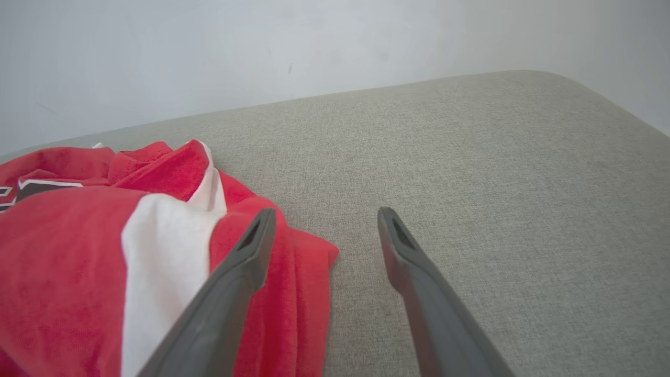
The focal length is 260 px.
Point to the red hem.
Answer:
(309,272)

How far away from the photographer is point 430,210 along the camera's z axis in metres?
0.184

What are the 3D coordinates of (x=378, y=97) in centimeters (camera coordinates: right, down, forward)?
(5.8, -11.4, 32.9)

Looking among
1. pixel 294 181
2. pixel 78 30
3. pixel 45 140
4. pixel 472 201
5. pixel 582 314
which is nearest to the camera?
pixel 582 314

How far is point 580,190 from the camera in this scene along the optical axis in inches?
7.22

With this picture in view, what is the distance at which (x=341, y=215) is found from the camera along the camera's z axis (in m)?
0.189

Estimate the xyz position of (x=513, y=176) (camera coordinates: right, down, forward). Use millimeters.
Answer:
(142, -8, 199)

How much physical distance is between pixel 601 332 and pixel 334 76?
494mm

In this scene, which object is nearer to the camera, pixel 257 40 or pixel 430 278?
pixel 430 278

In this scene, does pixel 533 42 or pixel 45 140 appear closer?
pixel 533 42

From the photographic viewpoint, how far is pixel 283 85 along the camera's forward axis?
1.674 feet

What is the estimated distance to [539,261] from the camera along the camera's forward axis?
5.92 inches

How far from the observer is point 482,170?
0.674 ft

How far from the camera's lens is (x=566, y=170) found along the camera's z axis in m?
0.198

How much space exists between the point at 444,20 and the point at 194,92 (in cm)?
49.1

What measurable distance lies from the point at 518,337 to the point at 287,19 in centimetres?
50.6

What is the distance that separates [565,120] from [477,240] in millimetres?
193

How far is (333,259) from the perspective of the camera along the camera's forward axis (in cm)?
16.5
